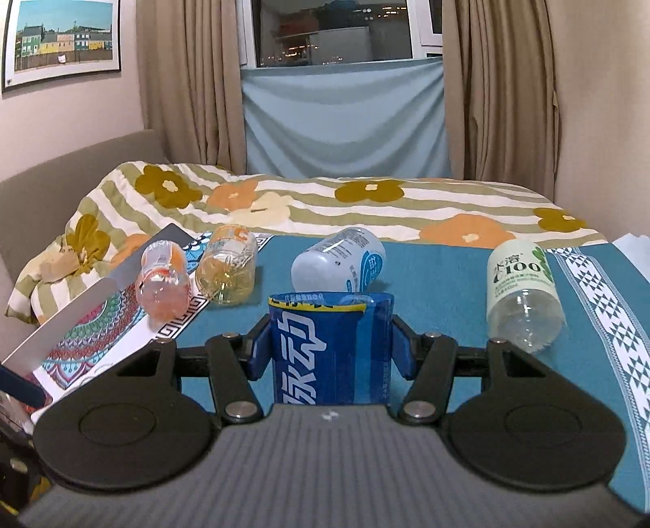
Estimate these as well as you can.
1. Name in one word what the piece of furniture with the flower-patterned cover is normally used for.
sleeping
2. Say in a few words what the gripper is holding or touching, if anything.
a blue can-like container
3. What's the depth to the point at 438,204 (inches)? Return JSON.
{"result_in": 37.9}
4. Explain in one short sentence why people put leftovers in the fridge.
The cold slows the growth of germs, so the food stays safe to eat for longer.
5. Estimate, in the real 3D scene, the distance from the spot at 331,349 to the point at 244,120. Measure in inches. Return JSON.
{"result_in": 67.2}
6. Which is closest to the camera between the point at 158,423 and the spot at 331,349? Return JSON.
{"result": "point at 158,423"}
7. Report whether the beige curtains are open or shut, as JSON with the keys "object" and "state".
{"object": "beige curtains", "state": "open"}
